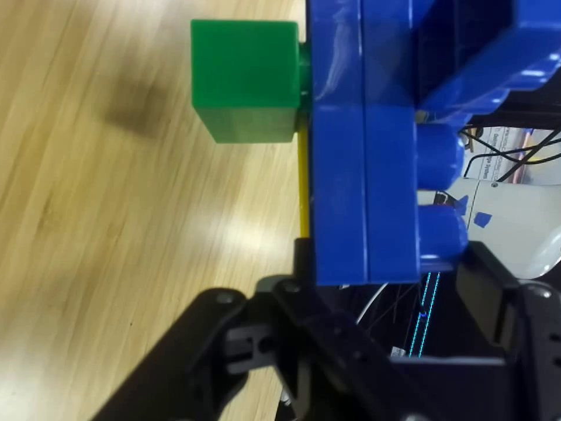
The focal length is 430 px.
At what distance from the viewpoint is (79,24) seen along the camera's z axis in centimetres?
16.4

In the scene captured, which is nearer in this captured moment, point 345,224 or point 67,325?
point 345,224

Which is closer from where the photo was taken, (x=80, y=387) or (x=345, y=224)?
(x=345, y=224)

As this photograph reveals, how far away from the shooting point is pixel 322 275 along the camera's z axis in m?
0.138

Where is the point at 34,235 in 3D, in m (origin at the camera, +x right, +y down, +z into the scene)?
(-0.088, 0.009, 0.162)

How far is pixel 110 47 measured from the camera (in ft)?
0.579

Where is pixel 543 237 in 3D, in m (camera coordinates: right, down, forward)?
(0.289, 0.030, 0.449)

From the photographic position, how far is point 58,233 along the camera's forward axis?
169mm

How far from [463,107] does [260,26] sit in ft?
0.230

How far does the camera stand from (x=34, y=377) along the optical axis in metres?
0.171

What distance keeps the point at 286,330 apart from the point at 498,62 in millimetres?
86

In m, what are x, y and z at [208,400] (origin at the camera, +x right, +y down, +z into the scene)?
(-0.016, 0.043, 0.098)

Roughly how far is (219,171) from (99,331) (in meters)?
0.104

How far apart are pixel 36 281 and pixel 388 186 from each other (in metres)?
0.132

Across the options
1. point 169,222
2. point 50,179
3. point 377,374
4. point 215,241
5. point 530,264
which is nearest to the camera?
point 377,374

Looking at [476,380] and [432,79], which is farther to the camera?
[432,79]

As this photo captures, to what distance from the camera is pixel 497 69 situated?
10.5 cm

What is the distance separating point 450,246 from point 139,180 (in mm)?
137

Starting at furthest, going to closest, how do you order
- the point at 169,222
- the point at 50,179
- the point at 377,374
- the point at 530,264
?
the point at 530,264, the point at 169,222, the point at 50,179, the point at 377,374

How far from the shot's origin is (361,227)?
138mm

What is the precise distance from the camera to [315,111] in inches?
5.36

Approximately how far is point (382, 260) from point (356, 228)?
0.045 ft

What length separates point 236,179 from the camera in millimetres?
267
